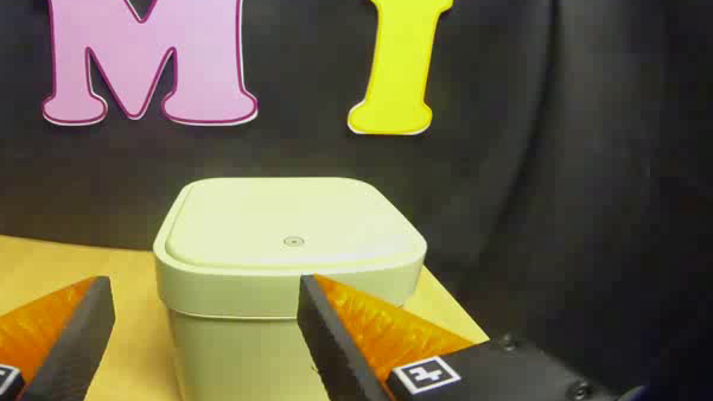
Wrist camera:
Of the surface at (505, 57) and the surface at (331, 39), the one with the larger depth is the surface at (505, 57).
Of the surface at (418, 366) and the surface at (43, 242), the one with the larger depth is the surface at (43, 242).
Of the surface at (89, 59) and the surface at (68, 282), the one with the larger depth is the surface at (68, 282).
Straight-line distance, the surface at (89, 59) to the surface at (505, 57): 72.3 cm.
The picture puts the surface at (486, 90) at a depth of 66.4 cm.
